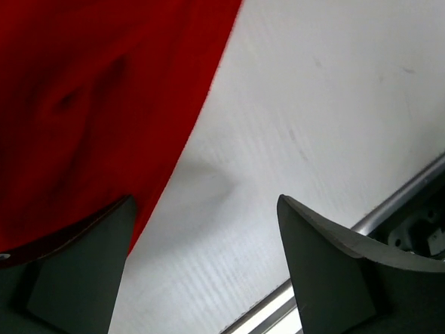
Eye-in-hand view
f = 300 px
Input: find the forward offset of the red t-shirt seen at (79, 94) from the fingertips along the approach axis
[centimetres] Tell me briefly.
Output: That'd be 2.9cm.
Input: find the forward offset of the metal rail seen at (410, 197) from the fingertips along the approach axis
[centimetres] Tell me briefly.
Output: That'd be 5.1cm.
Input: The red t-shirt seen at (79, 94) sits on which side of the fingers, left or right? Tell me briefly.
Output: Left!
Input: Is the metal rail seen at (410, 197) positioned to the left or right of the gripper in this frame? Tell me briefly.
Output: Right, that's it.
